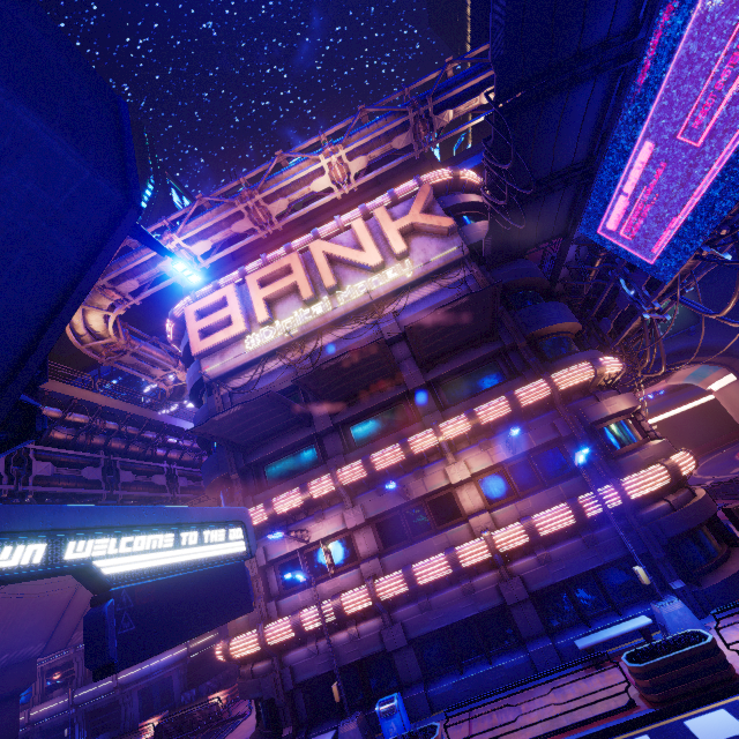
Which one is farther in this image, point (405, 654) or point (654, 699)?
point (405, 654)

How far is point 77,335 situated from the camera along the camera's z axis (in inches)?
940

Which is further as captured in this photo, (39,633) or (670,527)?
(39,633)

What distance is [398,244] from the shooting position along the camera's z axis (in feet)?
62.2

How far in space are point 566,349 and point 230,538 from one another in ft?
56.2

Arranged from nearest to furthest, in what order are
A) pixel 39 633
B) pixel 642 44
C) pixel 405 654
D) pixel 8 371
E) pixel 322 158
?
1. pixel 8 371
2. pixel 642 44
3. pixel 405 654
4. pixel 322 158
5. pixel 39 633

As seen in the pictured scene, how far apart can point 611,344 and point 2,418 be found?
2500 centimetres

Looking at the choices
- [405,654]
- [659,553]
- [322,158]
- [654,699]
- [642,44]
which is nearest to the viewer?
[654,699]

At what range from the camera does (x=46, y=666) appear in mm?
36500

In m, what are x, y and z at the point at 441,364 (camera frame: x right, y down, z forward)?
(3.51, -0.25, 17.98)

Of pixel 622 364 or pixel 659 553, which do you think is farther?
pixel 622 364

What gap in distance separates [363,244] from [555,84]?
10.5m

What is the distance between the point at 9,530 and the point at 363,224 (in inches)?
762

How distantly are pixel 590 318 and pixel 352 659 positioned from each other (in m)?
21.6

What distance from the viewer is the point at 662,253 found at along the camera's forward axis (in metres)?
14.4

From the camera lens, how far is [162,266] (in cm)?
2122

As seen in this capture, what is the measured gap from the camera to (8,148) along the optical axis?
369cm

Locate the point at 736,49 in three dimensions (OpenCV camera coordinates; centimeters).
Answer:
(886, -774, 893)

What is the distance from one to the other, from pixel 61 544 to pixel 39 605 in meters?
24.7

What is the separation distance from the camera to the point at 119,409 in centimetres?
2266

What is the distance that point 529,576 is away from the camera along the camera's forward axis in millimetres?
14141

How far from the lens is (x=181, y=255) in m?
21.6

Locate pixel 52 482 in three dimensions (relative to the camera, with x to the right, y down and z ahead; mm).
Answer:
(-16674, 5922, 19438)
